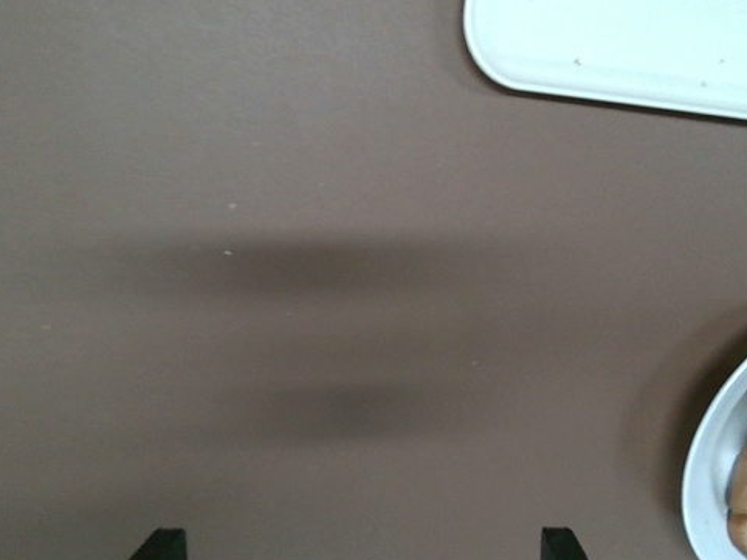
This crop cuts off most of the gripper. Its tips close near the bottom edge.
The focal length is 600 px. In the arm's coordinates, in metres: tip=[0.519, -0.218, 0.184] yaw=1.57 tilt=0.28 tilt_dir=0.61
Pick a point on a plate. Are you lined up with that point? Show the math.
Plate: pixel (730, 416)
Spot straight below the gripper: (329, 325)
Error right in the picture ~ 0.258 m
Error up in the picture ~ -0.082 m
Picture right, in the arm's axes = (cos(yaw), sin(yaw)) = (cos(1.57), sin(1.57)) = (0.001, 1.000)
Picture up, in the arm's axes = (-sin(yaw), cos(yaw)) = (-1.000, 0.001)
Move = error right * picture right + error up * picture up = 0.258 * (0.001, 1.000) + (-0.082) * (-1.000, 0.001) = (0.082, 0.258) m
Goal = tip + move = (0.519, -0.218) + (0.082, 0.258) = (0.601, 0.040) m
Length of the move = sqrt(0.082**2 + 0.258**2) = 0.271 m
Lined up (within 0.02 m)? 0.271 >= 0.02, so no
